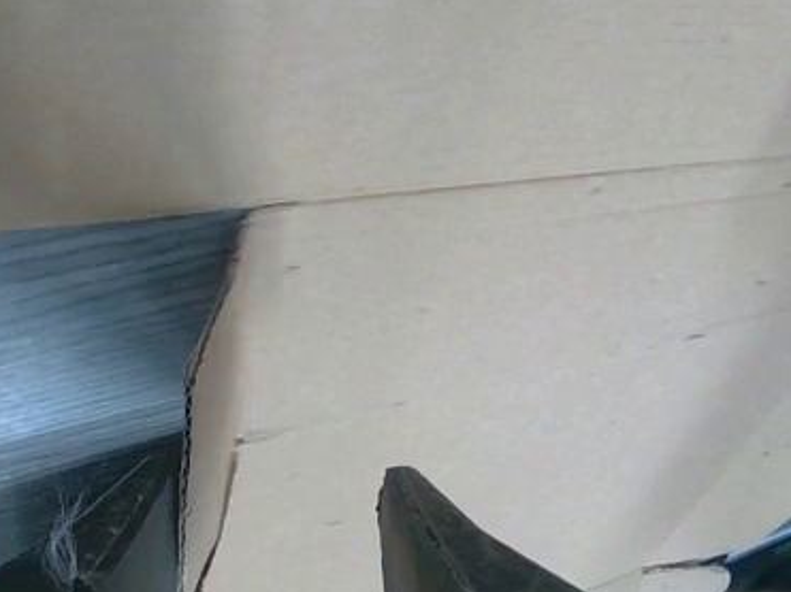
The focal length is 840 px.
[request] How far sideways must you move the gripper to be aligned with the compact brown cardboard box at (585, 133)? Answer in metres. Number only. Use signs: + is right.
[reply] +0.070
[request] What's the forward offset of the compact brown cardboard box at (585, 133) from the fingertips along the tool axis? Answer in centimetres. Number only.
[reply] 8.0
